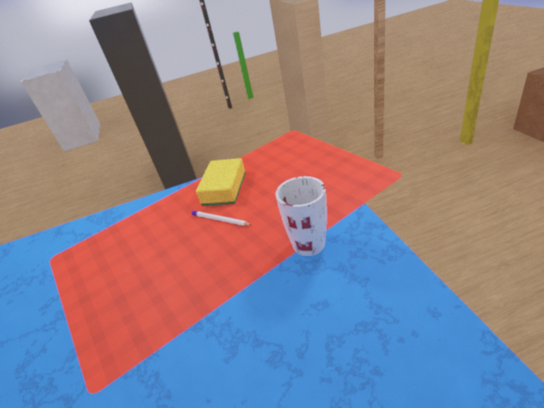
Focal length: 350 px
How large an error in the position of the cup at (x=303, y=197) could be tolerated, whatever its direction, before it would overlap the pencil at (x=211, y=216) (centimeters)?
8.6 cm
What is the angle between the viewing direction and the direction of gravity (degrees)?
53 deg
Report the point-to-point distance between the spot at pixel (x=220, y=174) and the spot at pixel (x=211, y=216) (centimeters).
9.6 cm
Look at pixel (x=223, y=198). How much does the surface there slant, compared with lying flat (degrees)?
89 deg
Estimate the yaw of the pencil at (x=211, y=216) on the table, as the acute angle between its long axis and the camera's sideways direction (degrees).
27 deg
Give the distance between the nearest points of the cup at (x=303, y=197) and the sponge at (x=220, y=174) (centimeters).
15.6 cm
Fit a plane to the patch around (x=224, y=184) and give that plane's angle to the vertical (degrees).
88 deg
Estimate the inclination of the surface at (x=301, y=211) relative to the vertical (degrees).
1 deg
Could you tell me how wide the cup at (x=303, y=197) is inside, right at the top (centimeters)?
6.3 cm
